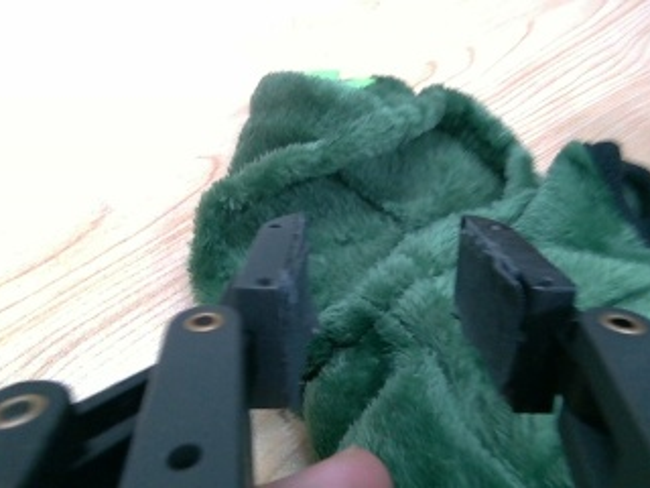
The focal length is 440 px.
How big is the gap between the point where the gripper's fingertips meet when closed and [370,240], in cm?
4.3

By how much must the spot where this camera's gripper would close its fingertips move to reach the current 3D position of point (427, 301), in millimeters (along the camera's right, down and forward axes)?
(14, 8, 3)

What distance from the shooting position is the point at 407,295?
0.390ft

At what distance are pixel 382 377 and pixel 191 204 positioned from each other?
93mm

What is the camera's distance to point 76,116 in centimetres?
17.4

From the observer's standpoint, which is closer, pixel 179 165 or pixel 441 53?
pixel 179 165

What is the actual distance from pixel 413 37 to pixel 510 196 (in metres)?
0.131

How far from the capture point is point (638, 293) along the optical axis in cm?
11.8

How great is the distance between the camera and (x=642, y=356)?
58 mm

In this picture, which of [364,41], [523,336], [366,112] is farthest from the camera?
[364,41]

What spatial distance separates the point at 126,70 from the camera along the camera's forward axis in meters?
0.193

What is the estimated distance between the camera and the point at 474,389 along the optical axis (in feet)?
0.339

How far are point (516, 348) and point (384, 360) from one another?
0.165 ft

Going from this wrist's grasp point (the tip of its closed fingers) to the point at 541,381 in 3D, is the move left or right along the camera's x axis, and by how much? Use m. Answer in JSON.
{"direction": "right", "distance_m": 0.024}

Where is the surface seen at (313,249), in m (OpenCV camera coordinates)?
(-0.004, 0.002, 0.148)

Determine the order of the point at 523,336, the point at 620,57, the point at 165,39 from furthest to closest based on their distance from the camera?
the point at 620,57 > the point at 165,39 > the point at 523,336

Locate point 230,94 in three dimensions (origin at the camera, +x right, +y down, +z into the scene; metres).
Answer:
(-0.042, -0.066, 0.196)

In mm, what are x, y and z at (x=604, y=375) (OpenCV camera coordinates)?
(37, 17, 57)

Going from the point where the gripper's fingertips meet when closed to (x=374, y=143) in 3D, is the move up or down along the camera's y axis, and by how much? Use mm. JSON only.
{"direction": "up", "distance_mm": 42}

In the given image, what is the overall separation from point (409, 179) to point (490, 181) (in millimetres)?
36

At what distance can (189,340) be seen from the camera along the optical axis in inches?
2.58

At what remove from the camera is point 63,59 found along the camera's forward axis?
189mm

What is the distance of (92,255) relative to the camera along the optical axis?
5.70 inches

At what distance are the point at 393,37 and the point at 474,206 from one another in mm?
126

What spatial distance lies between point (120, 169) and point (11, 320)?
0.205ft

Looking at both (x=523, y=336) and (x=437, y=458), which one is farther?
(x=437, y=458)
